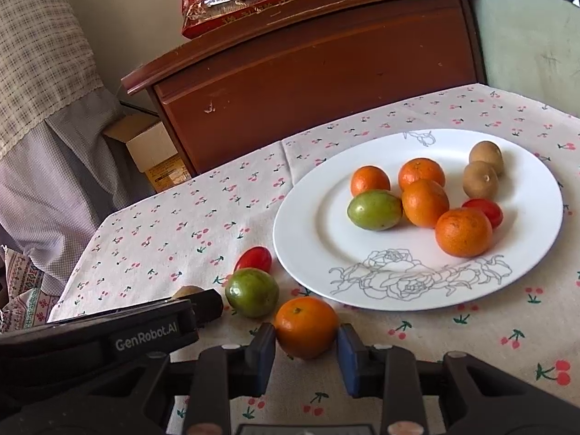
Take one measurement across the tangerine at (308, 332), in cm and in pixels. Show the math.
True span ≈ 2.7 cm
Opposite edges: (297, 297), (317, 357)
Span in pixels = √((317 − 297)² + (357 − 297)²) = 63 px
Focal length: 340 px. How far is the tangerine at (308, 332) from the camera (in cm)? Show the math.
Depth = focal length × true span ÷ span in pixels = 340 × 2.7 ÷ 63 = 14.6 cm
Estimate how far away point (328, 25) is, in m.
0.351
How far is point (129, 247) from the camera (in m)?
0.345
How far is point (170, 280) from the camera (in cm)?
26.8
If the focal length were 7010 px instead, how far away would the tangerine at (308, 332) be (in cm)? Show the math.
Depth = focal length × true span ÷ span in pixels = 7010 × 2.7 ÷ 63 = 300.4 cm
